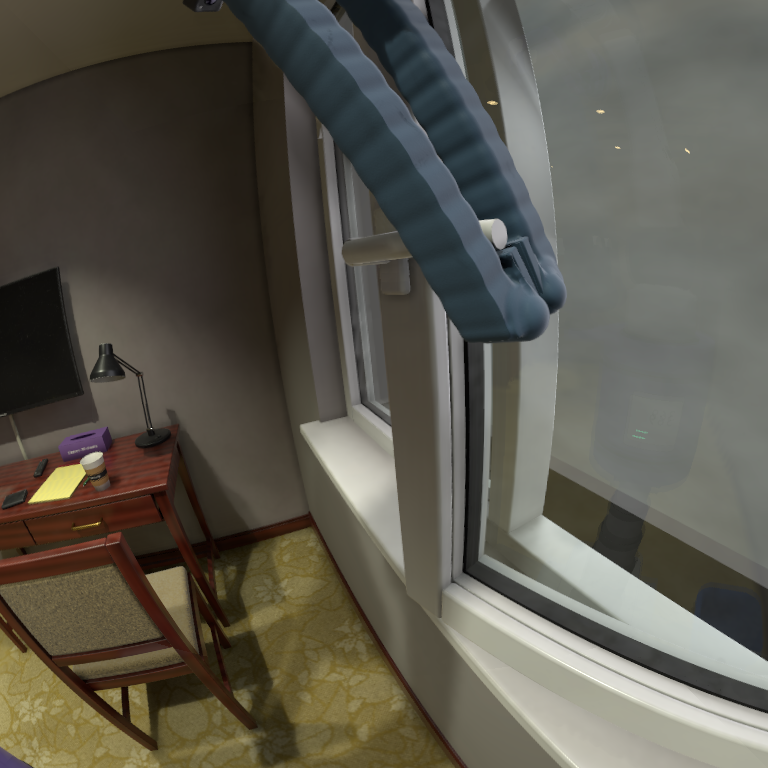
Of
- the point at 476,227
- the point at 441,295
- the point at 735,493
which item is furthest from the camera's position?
the point at 735,493

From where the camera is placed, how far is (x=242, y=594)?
4.736 feet

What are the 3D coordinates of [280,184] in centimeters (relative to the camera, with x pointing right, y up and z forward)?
(-31.1, 60.0, 98.0)

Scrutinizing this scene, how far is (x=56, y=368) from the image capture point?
114.5cm

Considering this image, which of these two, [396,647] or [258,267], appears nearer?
[396,647]

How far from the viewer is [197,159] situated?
1.259 meters

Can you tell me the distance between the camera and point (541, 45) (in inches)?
61.06

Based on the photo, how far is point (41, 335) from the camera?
3.551 ft

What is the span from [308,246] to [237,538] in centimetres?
155.1

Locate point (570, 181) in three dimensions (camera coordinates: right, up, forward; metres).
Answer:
(1.135, 1.232, 1.835)

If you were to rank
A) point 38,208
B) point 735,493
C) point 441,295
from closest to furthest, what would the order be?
point 441,295 < point 38,208 < point 735,493

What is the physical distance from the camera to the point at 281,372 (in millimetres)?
1663

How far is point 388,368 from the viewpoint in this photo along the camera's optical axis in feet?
1.064

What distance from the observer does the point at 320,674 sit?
1.054 m

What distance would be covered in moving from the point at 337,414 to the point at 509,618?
84.8 centimetres

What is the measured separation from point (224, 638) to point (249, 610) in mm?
228

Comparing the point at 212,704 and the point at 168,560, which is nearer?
the point at 212,704

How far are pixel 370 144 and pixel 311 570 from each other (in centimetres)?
180.3

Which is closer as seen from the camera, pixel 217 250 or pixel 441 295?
pixel 441 295

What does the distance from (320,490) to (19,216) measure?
1.823m

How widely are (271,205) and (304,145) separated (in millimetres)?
360

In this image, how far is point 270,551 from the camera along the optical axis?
173.8 cm

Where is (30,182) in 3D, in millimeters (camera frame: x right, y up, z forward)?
(-1547, 882, 921)
